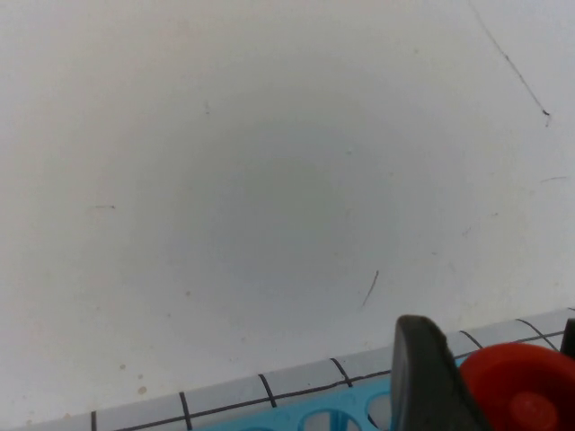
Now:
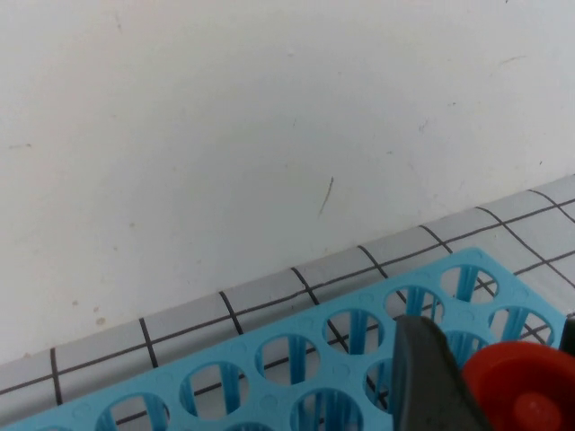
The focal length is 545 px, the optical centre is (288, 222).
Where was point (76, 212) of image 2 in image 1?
[143, 275]
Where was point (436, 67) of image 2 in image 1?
[481, 177]
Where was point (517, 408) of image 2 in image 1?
on the gripper
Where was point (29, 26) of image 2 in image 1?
[136, 107]
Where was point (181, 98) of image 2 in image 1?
[251, 181]
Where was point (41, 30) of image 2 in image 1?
[146, 111]
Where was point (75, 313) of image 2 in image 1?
[122, 378]
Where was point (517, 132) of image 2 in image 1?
[558, 247]
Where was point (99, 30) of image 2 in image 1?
[192, 116]
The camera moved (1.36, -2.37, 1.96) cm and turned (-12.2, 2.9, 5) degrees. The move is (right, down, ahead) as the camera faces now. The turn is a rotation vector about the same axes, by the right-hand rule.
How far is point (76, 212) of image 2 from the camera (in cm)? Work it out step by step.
In image 1: (143, 275)
Lens distortion: small
With the camera's turn undone = (143, 275) rotated by (12.2, -2.9, -5) degrees = (113, 172)
Shift in y = 172 - 212 = -40 px
Pixels from centre = 172 - 222 = -50 px
Depth = (focal length × move down - pixels from centre × move ahead) / shift = (545 × (-2.37) - (-50) × 1.96) / (-40) = (-1291.65 - (-98)) / (-40) = -1193.65 / (-40) = 29.8 cm
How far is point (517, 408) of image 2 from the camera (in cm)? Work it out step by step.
In image 1: it moves with the camera, so can't triangulate
Depth ≈ 12.1 cm
